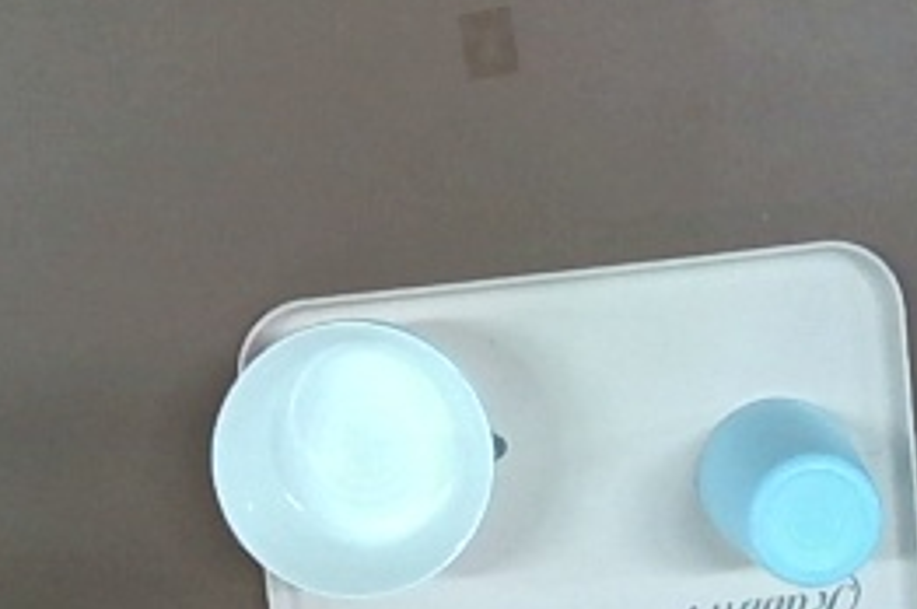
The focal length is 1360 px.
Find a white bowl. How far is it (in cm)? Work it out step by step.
Location: (351, 428)
Edges: (215, 460), (491, 460)
Size in the image = 491 − 215 = 276 px
Real size ≈ 11.8 cm
Depth = focal length × real size / size in the image = 1360 × 11.8 / 276 = 58.1 cm
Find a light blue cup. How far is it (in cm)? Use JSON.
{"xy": [785, 488], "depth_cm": 54.6}
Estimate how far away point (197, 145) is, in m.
0.616
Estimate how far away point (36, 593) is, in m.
0.633
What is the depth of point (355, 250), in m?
0.622
